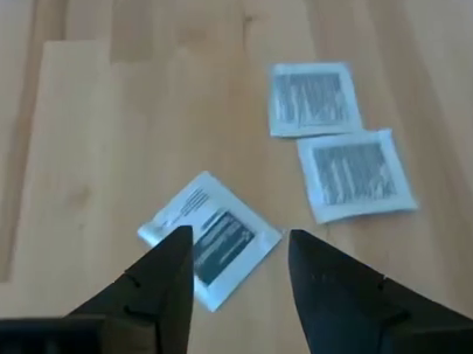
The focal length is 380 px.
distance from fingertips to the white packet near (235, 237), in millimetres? 90 millimetres.
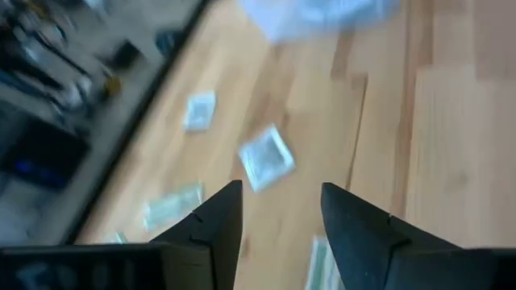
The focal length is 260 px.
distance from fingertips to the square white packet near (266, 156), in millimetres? 173 millimetres.
